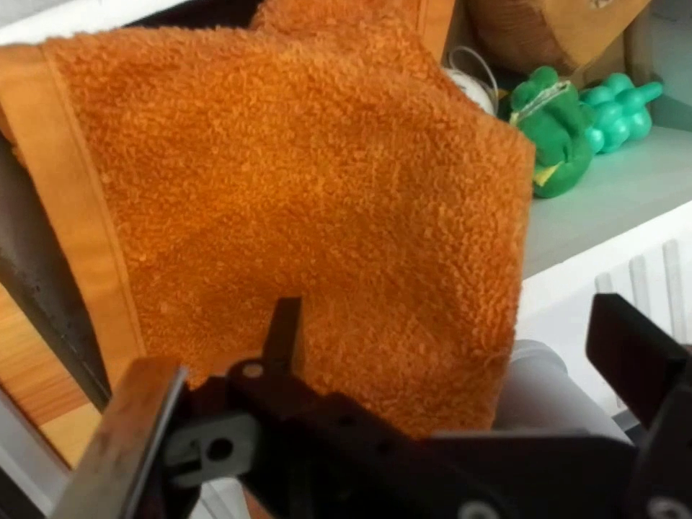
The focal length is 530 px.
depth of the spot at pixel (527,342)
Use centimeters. It's roughly 22.9 centimeters from the lens.
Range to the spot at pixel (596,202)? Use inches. It's roughly 9.8 inches from the lens.
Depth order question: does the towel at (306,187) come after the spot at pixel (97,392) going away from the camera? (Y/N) N
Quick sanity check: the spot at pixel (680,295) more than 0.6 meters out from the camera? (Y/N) N
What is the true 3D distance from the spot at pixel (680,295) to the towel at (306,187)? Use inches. Around 7.5 inches.
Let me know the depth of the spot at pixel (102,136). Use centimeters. The spot at pixel (102,136) sits about 14.9 centimeters away.
